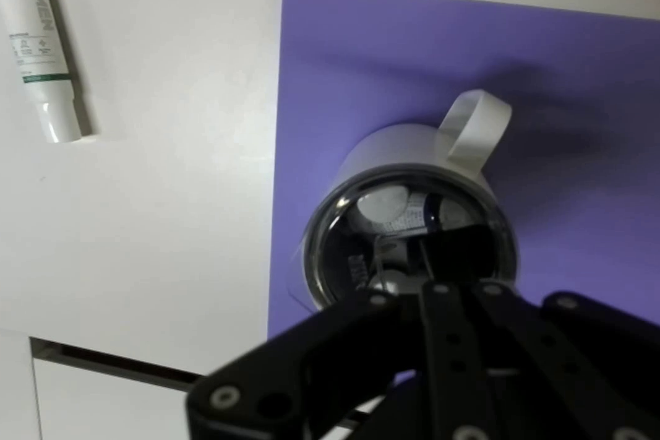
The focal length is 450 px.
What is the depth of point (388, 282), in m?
0.184
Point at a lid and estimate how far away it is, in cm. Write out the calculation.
Location: (56, 112)
Edge pixels: (53, 102), (64, 142)
Apparent size = sqrt((64 - 53)^2 + (142 - 102)^2) = 41 px
Real size ≈ 2.3 cm
Depth = focal length * real size / apparent size = 450 * 2.3 / 41 = 25.2 cm
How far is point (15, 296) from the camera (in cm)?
33.4
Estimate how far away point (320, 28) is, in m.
0.243
